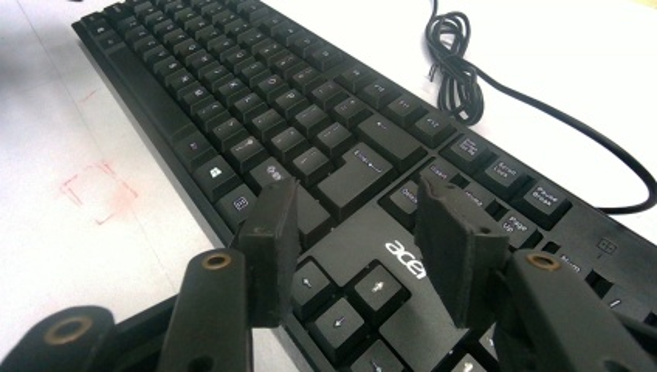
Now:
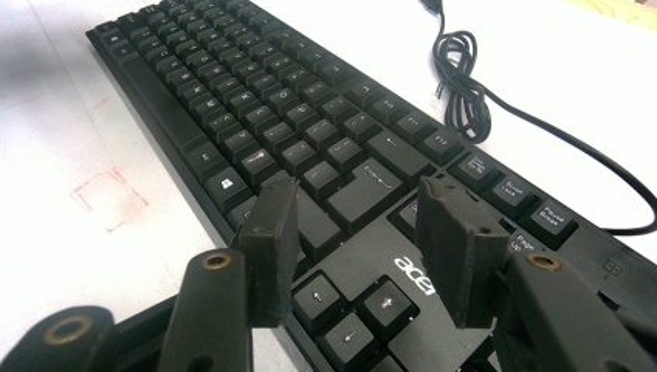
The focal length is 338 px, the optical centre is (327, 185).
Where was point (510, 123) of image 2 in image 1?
[503, 102]
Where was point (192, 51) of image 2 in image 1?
[180, 40]
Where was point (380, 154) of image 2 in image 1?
[370, 138]
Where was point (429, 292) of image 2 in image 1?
[421, 275]
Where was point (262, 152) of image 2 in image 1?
[251, 140]
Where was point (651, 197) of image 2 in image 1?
[647, 176]
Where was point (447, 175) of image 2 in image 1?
[438, 158]
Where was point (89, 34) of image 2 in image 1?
[75, 26]
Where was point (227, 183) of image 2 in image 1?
[215, 172]
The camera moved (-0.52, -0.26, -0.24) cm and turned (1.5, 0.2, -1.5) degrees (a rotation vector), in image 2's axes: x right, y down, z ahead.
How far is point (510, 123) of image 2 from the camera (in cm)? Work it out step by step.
In image 1: (503, 102)
Lens distortion: small
Corrected for the turn = (503, 102) rotated by (-1.5, -0.2, 1.5) degrees = (502, 116)
Shift in x = 502 - 510 = -8 px, too small to triangulate
Depth by eye ~ 21.3 cm
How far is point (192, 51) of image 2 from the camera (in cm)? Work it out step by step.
In image 1: (180, 40)
Lens distortion: small
Corrected for the turn = (180, 40) rotated by (-1.5, -0.2, 1.5) degrees = (184, 46)
Shift in x = 184 - 192 = -8 px, too small to triangulate
Depth by eye ~ 24.0 cm
